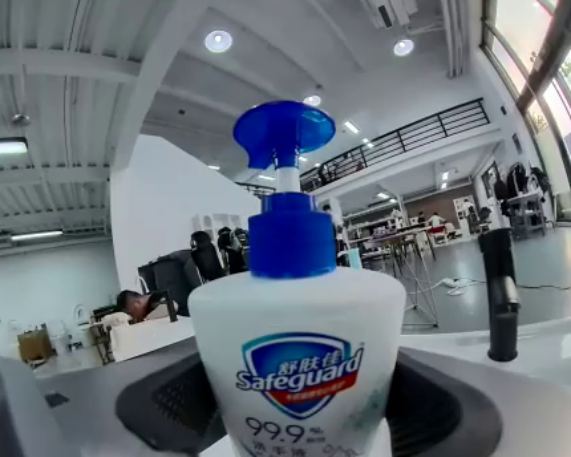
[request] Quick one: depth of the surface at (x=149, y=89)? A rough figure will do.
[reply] About 144 centimeters.
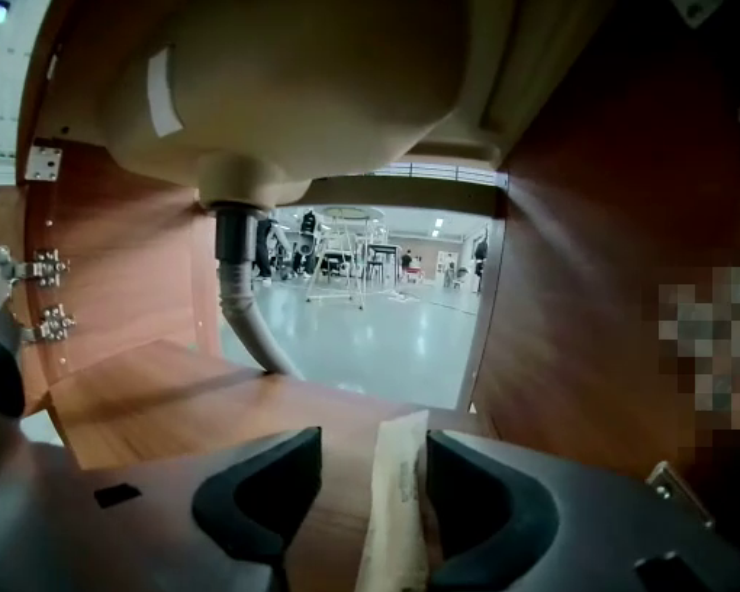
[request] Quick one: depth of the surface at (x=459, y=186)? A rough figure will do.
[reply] About 30 centimeters.
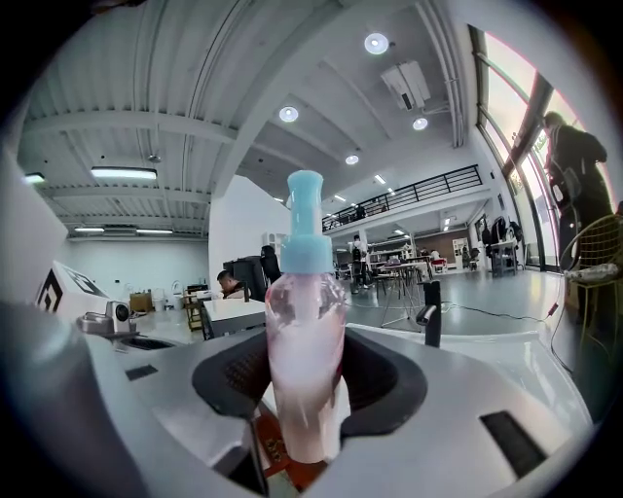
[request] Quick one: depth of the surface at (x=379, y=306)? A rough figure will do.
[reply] About 217 centimeters.
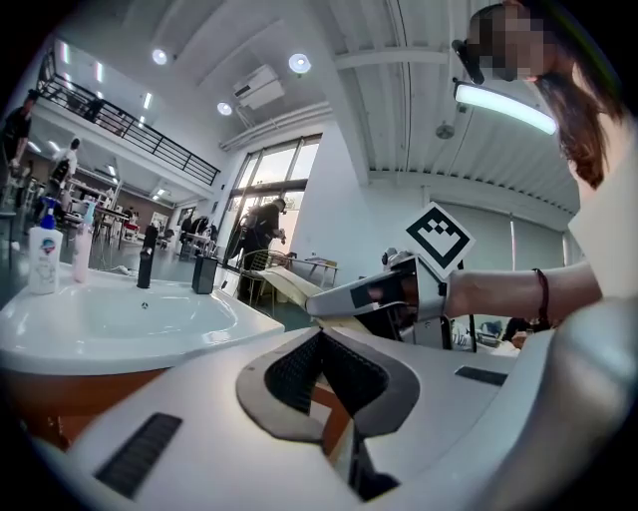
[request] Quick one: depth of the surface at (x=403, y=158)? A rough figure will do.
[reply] About 197 centimeters.
